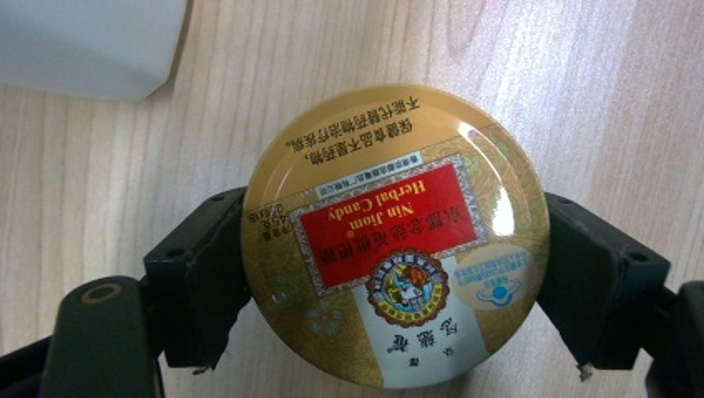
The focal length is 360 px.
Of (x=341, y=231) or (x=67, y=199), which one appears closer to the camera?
(x=341, y=231)

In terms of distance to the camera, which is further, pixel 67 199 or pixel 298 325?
pixel 67 199

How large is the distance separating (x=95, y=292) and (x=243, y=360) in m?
0.061

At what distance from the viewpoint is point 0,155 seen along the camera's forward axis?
116 millimetres

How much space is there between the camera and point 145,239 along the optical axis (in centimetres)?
11.4

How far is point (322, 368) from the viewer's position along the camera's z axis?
79 mm

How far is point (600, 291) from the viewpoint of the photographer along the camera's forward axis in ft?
0.220

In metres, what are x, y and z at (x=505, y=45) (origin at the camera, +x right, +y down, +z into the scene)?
(0.043, -0.043, 0.100)

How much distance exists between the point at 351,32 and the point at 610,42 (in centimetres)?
7.2

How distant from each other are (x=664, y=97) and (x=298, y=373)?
0.437ft

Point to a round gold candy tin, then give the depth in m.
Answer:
(396, 237), 0.075 m

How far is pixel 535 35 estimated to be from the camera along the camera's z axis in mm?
100

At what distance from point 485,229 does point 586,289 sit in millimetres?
23

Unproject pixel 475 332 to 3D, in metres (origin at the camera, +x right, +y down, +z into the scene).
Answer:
(0.026, 0.028, 0.077)

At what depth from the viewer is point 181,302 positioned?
66 mm

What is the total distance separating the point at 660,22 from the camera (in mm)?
97

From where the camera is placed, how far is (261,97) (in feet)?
0.353
